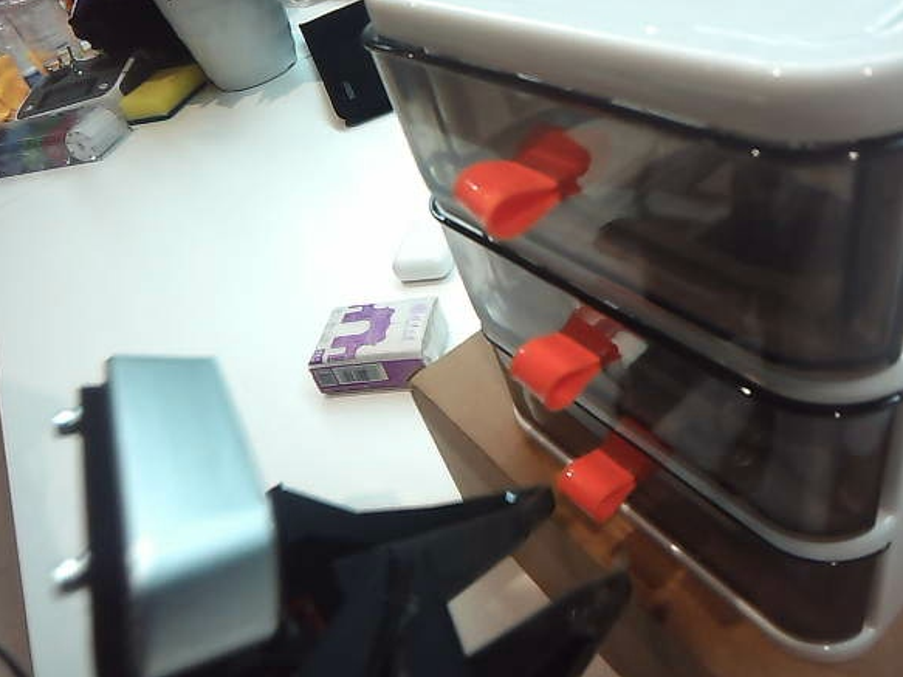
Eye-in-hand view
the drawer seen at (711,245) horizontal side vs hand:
Right.
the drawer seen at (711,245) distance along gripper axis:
4.5 cm.
